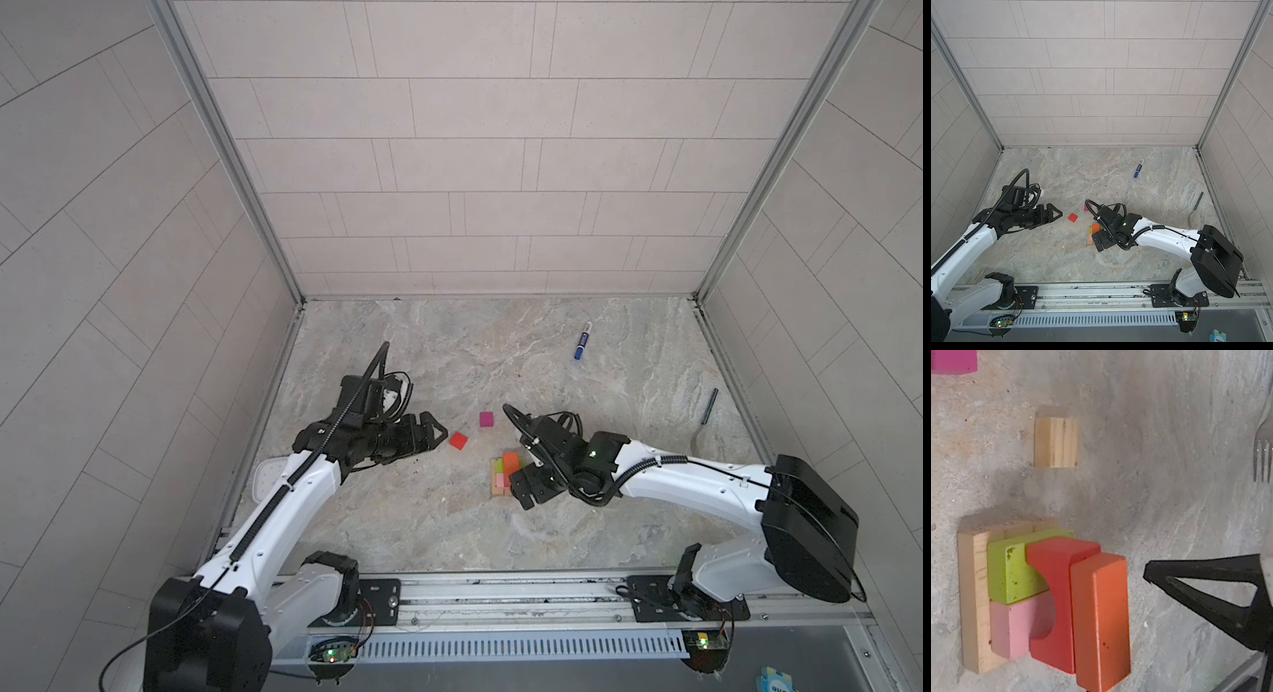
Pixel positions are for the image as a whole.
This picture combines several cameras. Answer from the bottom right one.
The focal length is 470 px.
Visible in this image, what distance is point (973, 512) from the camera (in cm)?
26.9

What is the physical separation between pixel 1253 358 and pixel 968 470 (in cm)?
44.8

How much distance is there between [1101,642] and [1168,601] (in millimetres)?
239

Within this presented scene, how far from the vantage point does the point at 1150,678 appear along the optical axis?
0.466 m

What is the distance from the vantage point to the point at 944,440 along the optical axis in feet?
0.806

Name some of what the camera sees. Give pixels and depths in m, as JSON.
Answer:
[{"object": "red arch", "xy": [1053, 574], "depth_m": 0.256}, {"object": "small tan block", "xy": [1054, 442], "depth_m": 0.305}]

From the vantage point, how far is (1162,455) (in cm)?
45.5

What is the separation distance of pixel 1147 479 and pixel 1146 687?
17.0 cm

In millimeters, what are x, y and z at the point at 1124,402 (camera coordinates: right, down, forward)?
(13, -87, 396)

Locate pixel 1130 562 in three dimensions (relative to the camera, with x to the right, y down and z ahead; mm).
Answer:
(17, 32, 422)

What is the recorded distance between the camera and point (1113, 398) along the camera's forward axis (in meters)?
0.383

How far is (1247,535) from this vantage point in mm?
635

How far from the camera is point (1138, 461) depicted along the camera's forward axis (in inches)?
16.62

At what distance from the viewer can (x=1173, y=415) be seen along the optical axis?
0.465 m

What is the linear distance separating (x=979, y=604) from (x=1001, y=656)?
34 millimetres
